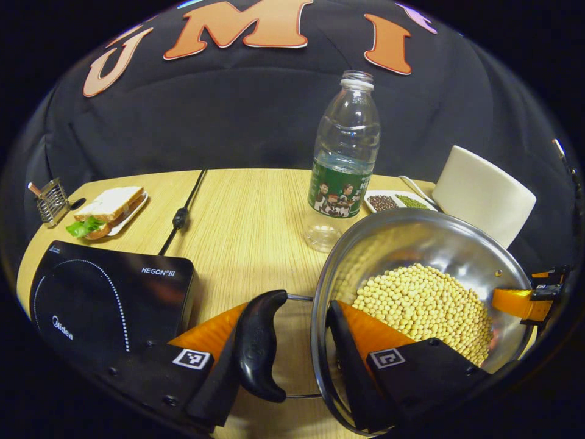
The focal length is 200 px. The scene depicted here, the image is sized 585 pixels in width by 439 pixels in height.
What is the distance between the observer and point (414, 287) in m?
0.17

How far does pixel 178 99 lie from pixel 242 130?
0.689 feet

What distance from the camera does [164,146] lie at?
0.42m

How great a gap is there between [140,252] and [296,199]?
27.2 cm

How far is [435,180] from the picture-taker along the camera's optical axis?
577mm

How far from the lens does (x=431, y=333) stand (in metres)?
0.12

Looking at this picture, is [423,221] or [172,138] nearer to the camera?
[423,221]

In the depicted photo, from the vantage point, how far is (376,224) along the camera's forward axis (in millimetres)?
172

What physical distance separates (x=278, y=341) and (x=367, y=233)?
0.14 m

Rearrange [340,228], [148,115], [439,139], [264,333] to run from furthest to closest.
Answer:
[439,139] > [148,115] > [340,228] > [264,333]

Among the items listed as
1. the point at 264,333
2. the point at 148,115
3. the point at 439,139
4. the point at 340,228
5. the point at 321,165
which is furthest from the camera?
the point at 439,139

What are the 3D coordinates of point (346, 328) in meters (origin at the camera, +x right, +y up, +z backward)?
(0.033, -0.073, -0.096)

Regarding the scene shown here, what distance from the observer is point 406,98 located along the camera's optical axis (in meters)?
0.37

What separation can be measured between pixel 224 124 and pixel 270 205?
0.964ft

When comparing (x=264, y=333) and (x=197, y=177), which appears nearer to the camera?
(x=264, y=333)

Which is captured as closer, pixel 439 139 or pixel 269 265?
pixel 269 265

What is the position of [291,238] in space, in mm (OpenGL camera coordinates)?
(-1, -29, -264)

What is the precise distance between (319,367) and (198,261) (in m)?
0.19

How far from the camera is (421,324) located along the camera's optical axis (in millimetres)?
136

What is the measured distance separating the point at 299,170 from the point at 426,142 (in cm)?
43.6

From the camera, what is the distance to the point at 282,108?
0.40 meters

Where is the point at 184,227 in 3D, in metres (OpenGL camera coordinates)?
(-0.160, -0.012, -0.257)

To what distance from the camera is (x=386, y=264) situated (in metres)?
0.20
